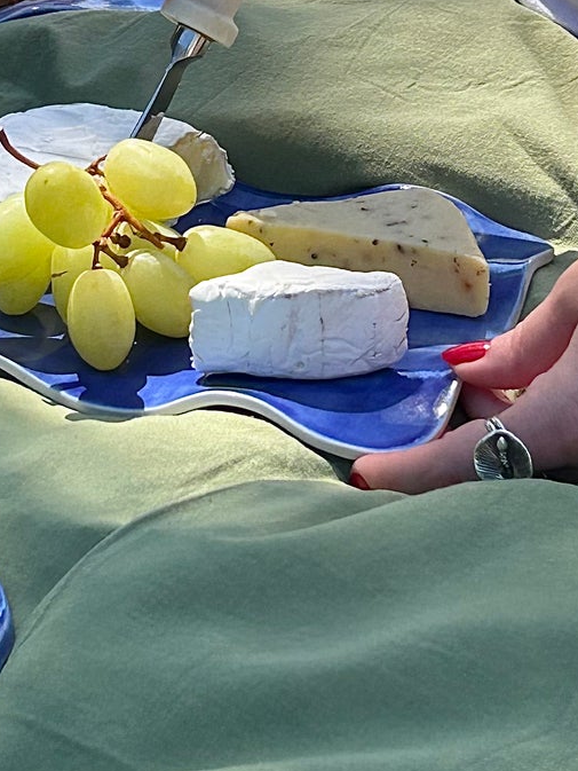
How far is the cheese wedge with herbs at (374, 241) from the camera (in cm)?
83.5
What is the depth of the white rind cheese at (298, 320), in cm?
78.3
